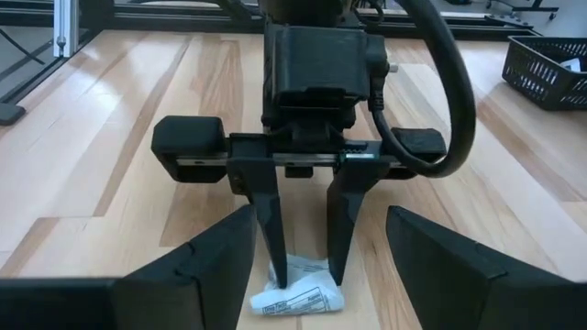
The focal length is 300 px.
### Needed: the hand-frame displacement taking the fingertips to the basket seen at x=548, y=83. Give it in m.
0.276 m right, then 0.024 m up, then 0.250 m forward

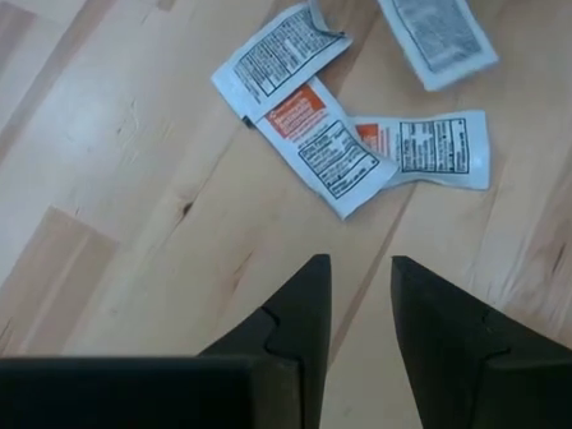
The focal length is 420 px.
### Needed: the hand-frame displacement taking the fingertips to the white packet seen at x=439, y=33. Give it in m.
0.034 m right, then 0.059 m up, then 0.076 m forward

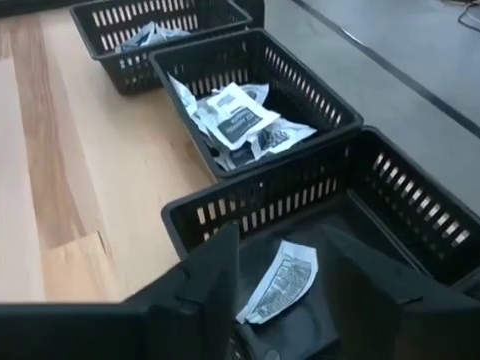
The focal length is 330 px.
### Needed: the hand-frame displacement taking the fingertips to the white packet seen at x=285, y=283. Give it in m.
0.012 m right, then 0.071 m down, then 0.066 m forward

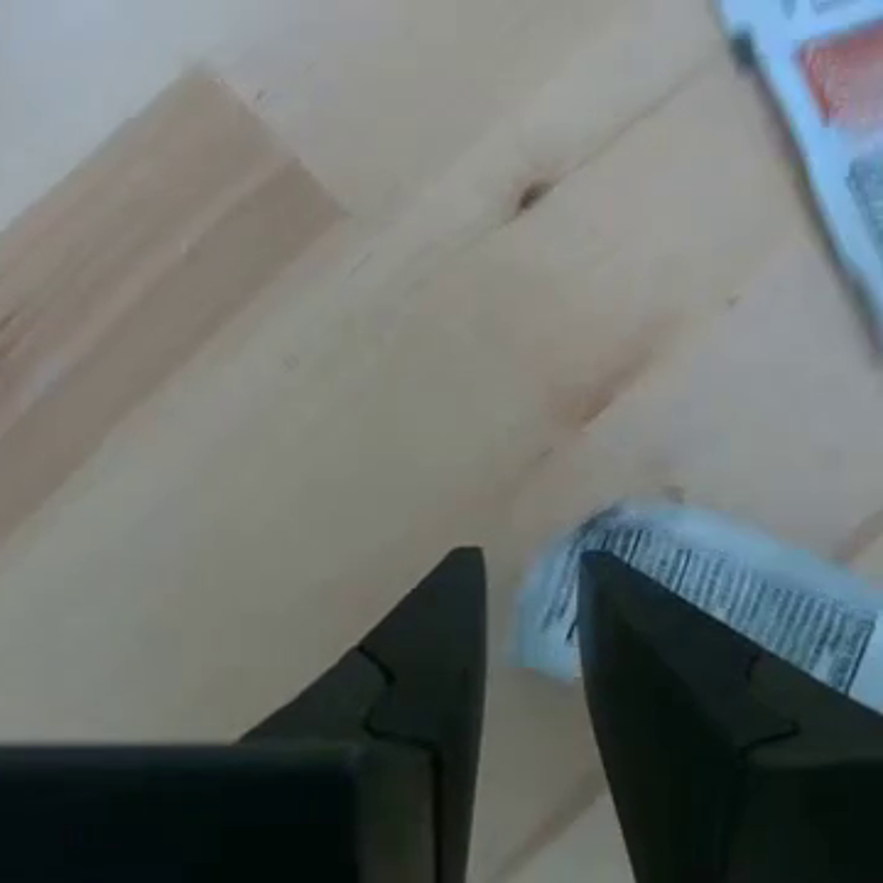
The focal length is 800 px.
### Needed: the hand-frame displacement taking the fingertips to the white packet seen at x=867, y=64. Give it in m.
0.055 m right, then 0.068 m up, then 0.045 m forward

